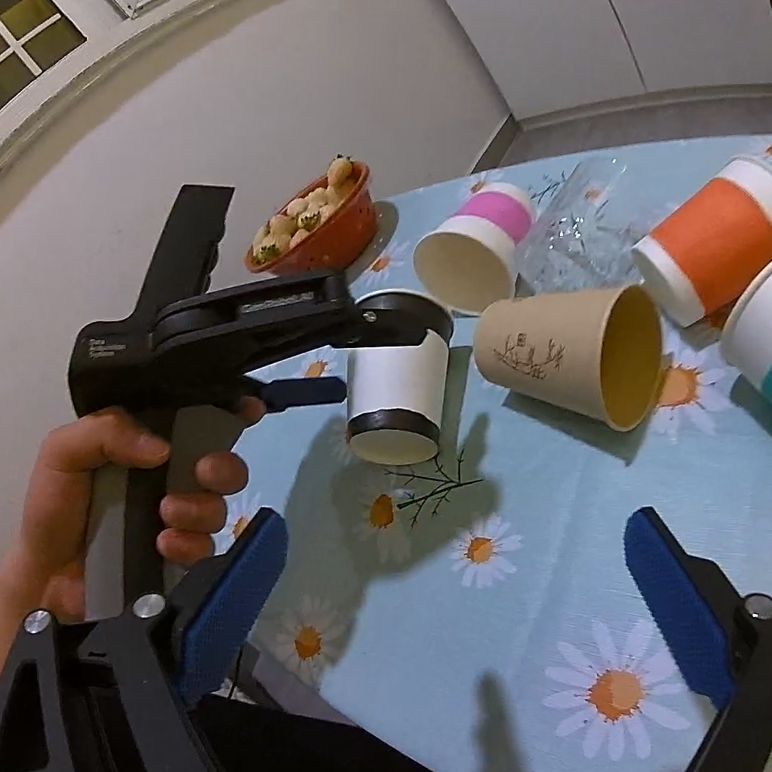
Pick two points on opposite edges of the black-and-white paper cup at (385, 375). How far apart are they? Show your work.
Actual size ≈ 5.8 cm
Edge pixels: (348, 371), (444, 383)
Size in the image = √((444 - 348)² + (383 - 371)²) = 97 px
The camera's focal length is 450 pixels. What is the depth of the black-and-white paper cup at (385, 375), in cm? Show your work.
Depth = focal length · actual size / size in the image = 450 · 5.8 / 97 = 26.9 cm
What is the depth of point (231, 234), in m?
0.717
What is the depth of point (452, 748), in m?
0.166
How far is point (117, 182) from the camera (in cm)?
52.1
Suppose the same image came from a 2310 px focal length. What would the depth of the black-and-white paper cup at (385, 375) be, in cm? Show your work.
Depth = focal length · actual size / size in the image = 2310 · 5.8 / 97 = 138.1 cm
